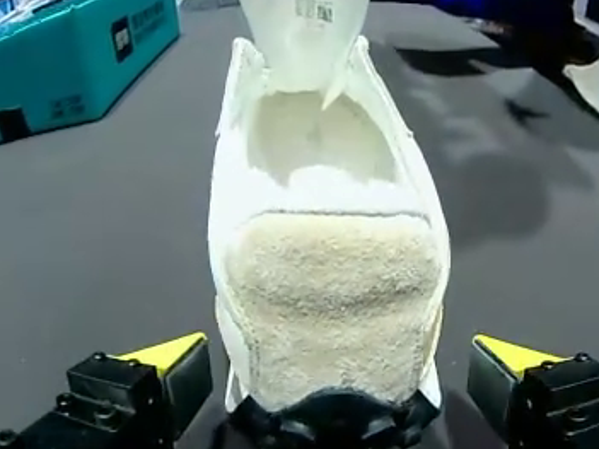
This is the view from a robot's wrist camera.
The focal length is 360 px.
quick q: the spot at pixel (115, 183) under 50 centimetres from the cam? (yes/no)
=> yes
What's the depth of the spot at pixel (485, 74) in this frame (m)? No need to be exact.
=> 0.41 metres
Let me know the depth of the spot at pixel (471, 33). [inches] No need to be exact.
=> 23 inches
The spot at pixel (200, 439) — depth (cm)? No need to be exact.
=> 14 centimetres
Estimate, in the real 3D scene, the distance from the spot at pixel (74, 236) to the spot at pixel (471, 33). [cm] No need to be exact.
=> 71 centimetres
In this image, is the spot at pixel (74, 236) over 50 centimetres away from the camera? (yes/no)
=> no
